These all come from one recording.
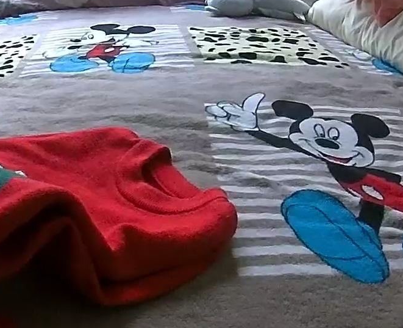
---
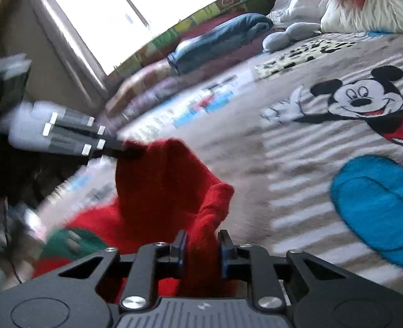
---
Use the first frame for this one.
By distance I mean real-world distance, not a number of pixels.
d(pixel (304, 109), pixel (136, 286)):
39.2 cm
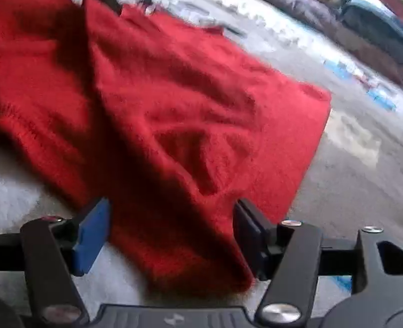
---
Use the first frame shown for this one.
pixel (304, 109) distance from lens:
61.4 cm
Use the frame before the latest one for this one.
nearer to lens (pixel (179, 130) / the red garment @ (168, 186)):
the red garment @ (168, 186)
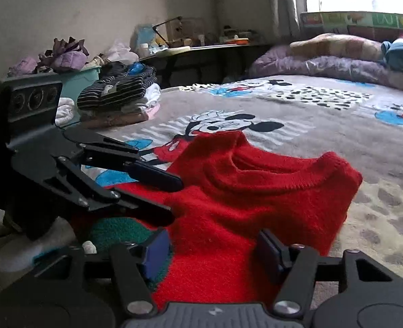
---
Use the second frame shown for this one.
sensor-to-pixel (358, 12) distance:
42.5 cm
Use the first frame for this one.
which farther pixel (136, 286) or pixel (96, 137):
pixel (96, 137)
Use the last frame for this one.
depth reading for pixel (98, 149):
22.3 cm
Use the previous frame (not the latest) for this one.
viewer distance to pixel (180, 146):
21.8 cm
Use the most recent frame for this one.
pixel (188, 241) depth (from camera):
13.7 cm
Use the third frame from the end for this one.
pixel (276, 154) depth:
24.6 cm
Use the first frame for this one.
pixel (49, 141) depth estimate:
44.2 cm
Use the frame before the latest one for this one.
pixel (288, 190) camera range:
23.2 cm
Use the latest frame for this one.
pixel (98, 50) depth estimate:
170.3 cm
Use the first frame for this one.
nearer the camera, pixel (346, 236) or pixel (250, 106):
pixel (346, 236)
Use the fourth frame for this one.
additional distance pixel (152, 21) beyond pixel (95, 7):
29.8 cm
